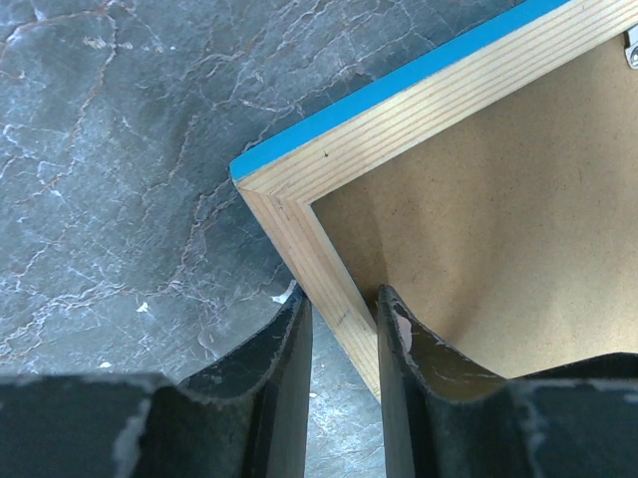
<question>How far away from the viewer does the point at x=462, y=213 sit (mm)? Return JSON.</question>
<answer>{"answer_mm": 145}</answer>
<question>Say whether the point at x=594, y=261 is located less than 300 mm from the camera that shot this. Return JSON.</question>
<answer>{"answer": true}</answer>
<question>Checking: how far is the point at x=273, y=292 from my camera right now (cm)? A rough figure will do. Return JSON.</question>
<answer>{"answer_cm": 15}</answer>
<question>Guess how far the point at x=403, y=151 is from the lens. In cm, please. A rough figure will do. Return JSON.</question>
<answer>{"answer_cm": 12}</answer>
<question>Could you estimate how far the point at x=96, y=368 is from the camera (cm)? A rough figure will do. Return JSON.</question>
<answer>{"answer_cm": 15}</answer>
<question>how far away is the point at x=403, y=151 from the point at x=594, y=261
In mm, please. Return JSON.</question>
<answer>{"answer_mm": 104}</answer>
